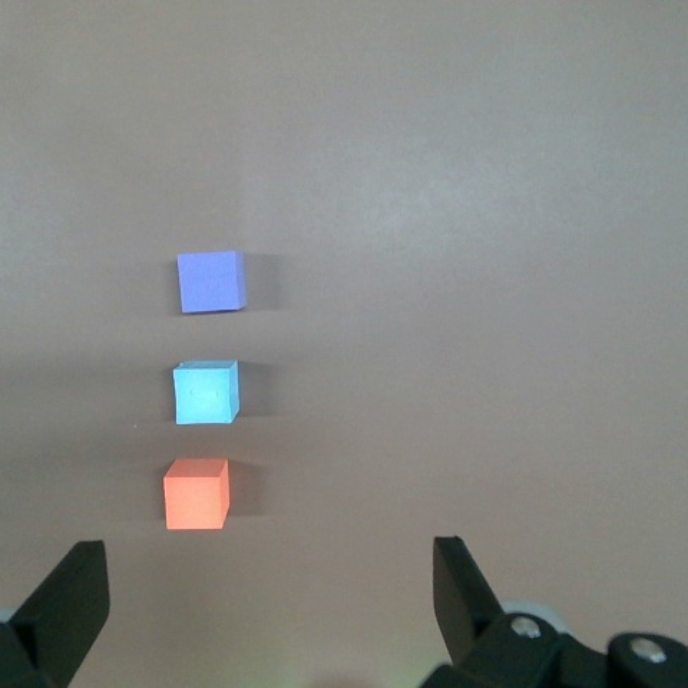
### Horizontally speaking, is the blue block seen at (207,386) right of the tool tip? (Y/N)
N

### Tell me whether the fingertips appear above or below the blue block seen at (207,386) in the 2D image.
below

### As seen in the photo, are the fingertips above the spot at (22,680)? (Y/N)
Y

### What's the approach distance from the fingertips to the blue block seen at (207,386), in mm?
420

